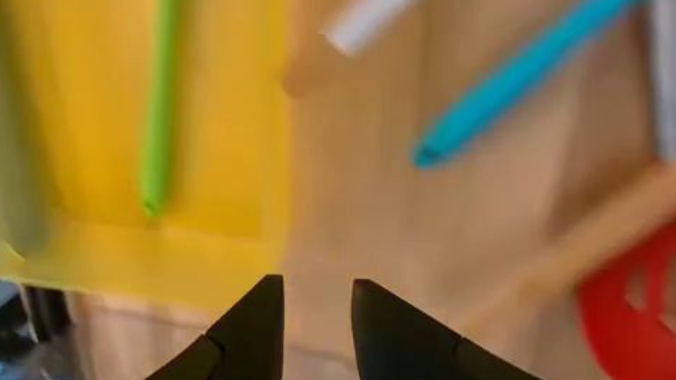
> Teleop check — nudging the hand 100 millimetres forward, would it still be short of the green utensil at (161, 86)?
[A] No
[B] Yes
[B]
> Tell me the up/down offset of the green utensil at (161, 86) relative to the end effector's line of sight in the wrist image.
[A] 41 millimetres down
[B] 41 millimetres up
[B]
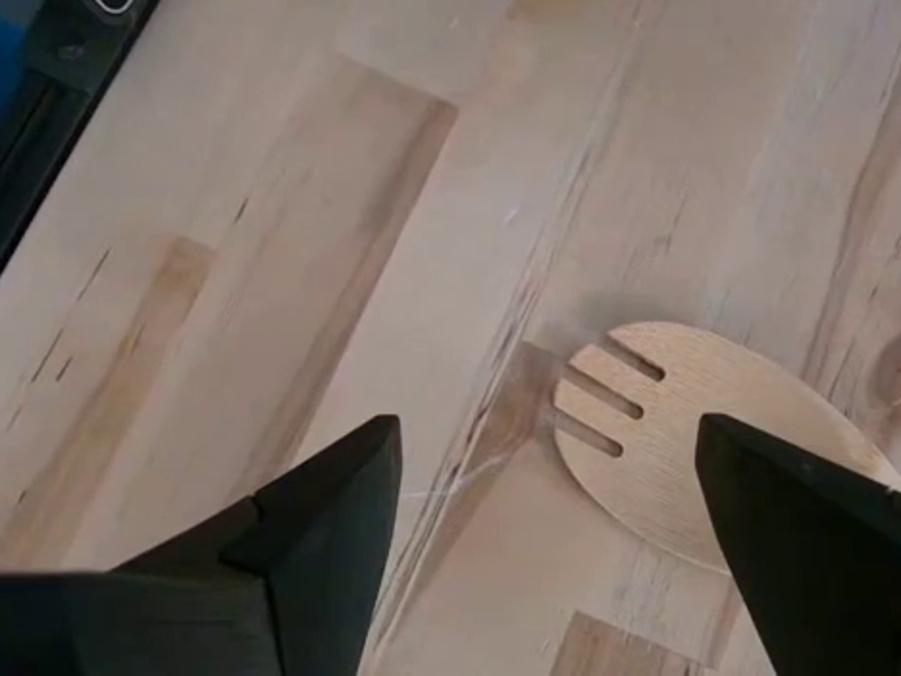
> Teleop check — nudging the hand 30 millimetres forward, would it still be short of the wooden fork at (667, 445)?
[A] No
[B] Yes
[B]
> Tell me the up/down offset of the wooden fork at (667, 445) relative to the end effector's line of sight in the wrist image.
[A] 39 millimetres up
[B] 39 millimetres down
[B]
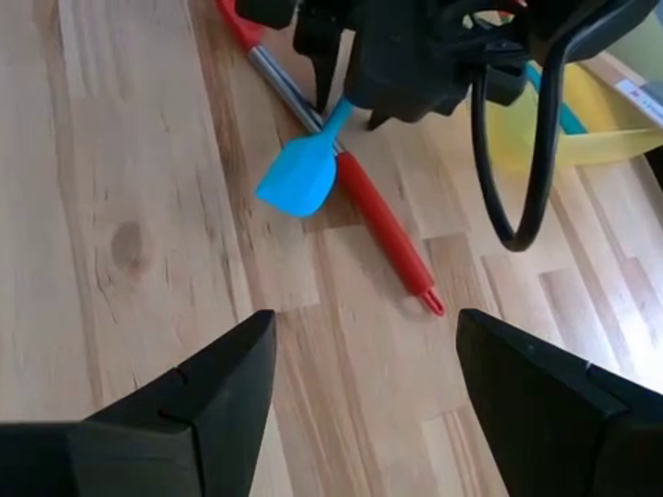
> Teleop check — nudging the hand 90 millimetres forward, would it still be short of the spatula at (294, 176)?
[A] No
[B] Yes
[B]
